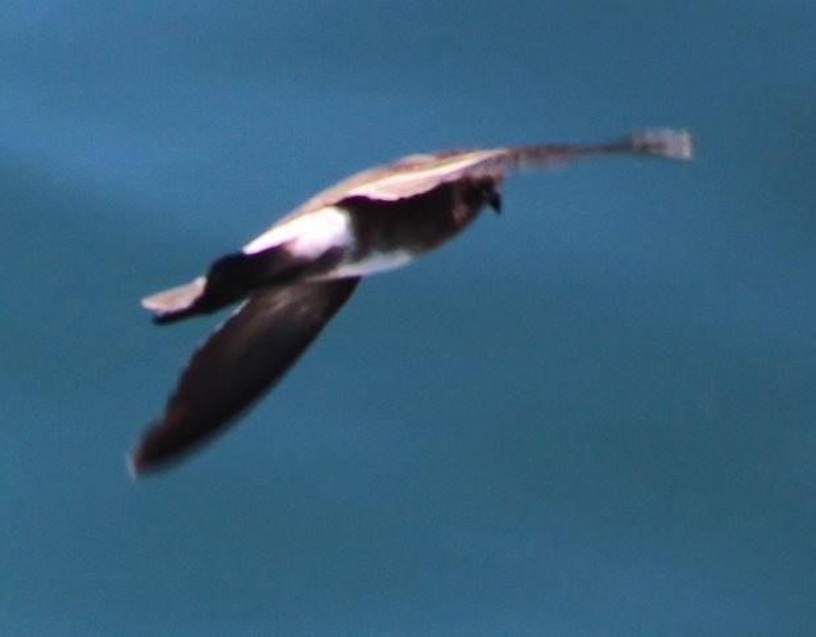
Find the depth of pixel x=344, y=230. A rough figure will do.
118 centimetres

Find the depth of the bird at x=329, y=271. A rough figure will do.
118 centimetres

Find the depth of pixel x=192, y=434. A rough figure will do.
118 centimetres

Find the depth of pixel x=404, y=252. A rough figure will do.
118 centimetres

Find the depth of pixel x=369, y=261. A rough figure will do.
118 centimetres

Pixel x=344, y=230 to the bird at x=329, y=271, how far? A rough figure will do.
2 centimetres

